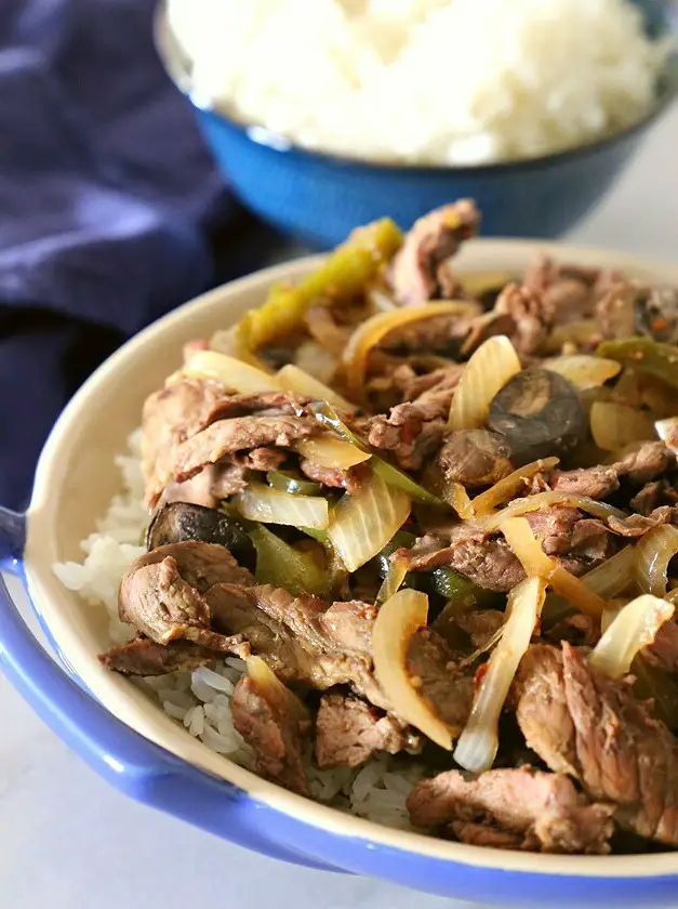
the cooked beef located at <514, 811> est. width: 2.0 centimeters.
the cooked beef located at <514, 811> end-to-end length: 4.9 centimeters.
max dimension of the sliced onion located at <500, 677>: 5.1 centimeters.
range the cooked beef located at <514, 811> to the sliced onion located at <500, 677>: 3.4 centimeters.
